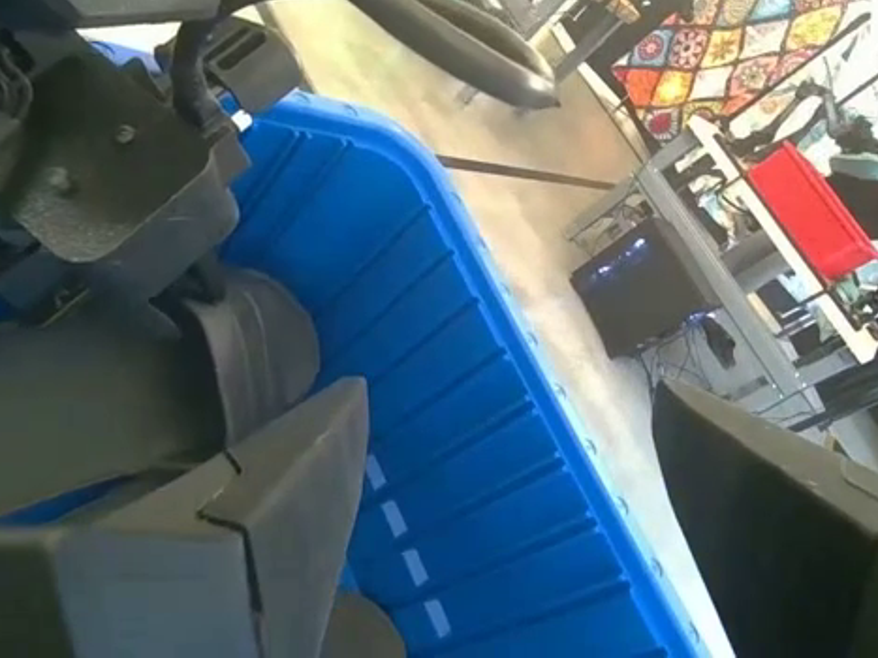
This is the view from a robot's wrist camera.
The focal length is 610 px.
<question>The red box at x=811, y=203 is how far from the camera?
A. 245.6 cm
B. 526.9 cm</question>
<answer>A.</answer>
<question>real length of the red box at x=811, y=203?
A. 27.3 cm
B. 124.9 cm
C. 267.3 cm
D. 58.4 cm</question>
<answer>D.</answer>
